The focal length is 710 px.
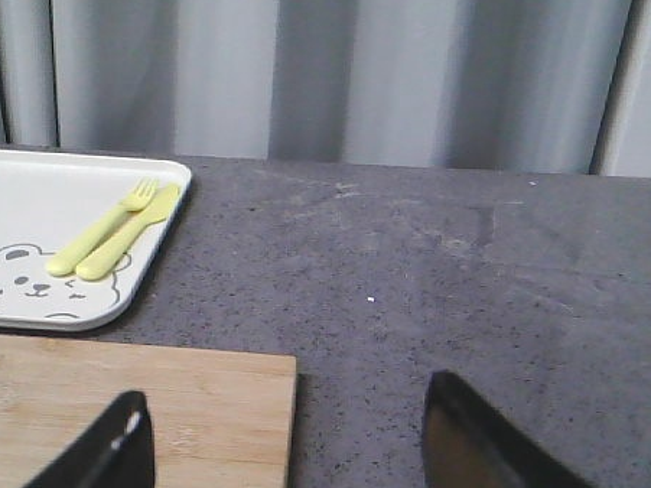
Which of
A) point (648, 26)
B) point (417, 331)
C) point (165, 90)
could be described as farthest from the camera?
point (165, 90)

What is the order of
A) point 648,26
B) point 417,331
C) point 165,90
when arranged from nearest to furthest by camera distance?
point 417,331
point 648,26
point 165,90

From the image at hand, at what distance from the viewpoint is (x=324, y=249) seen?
0.570m

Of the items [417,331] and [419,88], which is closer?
[417,331]

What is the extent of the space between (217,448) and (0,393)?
0.410 ft

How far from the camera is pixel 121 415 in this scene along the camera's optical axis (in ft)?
0.327

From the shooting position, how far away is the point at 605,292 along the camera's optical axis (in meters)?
0.534

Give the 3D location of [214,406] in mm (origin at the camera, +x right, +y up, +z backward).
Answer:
(-59, -87, -378)

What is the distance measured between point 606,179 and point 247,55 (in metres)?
0.373

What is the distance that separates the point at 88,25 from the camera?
2.226 ft

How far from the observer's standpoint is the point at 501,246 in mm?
589

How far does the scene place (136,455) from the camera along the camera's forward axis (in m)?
0.096

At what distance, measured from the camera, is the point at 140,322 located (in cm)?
46.7

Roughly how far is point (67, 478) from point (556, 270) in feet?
1.698

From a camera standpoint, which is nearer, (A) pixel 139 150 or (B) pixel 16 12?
(B) pixel 16 12

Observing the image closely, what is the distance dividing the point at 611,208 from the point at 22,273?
0.503m

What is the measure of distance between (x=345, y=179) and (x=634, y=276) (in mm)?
266

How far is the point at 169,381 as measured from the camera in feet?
1.287

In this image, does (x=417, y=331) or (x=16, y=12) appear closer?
(x=417, y=331)

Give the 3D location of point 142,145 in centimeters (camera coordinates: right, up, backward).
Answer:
(-20.3, 10.9, -77.5)

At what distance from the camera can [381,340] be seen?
1.534 feet

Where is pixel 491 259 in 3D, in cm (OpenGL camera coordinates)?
(13.0, -1.2, -56.9)

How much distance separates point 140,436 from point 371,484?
28.2 cm
